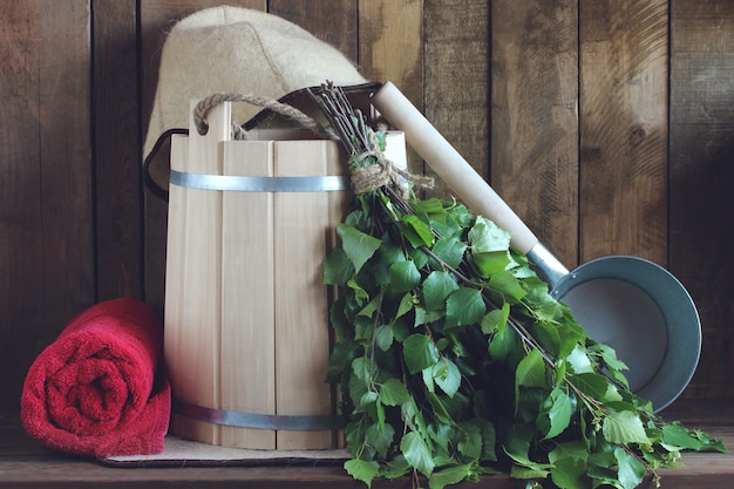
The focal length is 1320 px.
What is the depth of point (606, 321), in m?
1.396
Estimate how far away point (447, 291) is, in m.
1.173
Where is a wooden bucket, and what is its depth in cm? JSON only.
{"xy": [250, 287], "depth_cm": 119.6}
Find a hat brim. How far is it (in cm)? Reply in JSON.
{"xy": [258, 120], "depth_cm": 129.6}
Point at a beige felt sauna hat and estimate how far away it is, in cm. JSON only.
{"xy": [232, 69], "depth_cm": 134.0}
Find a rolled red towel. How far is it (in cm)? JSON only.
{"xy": [101, 384], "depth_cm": 119.0}
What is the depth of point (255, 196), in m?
1.190
